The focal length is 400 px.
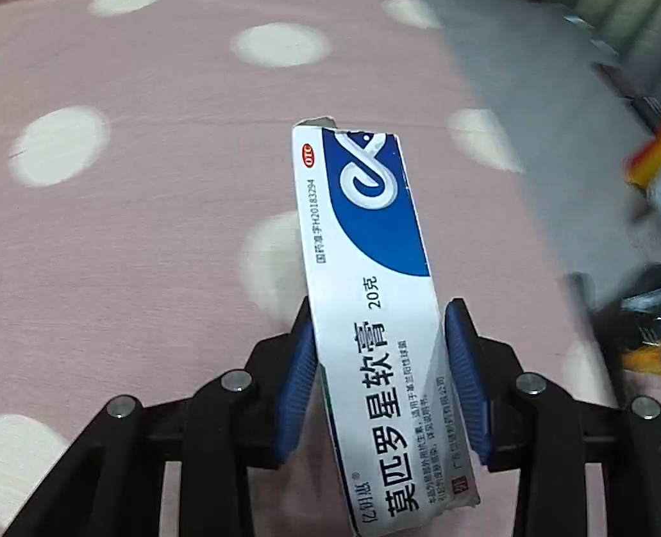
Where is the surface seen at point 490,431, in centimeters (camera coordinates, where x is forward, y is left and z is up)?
(6.9, -3.0, -3.4)

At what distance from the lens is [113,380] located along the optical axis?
0.521 ft

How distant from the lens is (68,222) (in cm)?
18.6

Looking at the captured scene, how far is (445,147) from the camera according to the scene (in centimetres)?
26.8

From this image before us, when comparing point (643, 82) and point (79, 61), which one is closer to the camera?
point (79, 61)

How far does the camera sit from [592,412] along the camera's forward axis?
68 mm

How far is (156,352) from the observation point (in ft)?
0.56

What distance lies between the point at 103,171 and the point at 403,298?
0.638 feet

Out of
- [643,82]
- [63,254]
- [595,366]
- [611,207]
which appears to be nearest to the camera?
[63,254]

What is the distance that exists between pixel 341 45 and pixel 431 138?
125 millimetres

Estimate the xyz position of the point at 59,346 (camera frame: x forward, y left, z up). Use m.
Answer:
(0.158, 0.134, -0.043)

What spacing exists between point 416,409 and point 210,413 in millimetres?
57

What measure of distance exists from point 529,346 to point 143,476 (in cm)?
20.6

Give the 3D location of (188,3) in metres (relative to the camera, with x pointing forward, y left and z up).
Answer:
(0.301, 0.149, 0.247)

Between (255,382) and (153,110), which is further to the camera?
(153,110)

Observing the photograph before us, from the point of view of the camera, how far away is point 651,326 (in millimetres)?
276

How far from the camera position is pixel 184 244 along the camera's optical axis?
196mm

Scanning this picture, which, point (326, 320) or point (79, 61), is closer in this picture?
point (326, 320)

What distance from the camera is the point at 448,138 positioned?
273 mm

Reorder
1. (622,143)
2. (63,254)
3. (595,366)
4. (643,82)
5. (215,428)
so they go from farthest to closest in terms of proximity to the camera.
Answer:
1. (643,82)
2. (622,143)
3. (595,366)
4. (63,254)
5. (215,428)

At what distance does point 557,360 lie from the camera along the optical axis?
203 mm

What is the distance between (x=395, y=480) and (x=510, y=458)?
3.9 centimetres
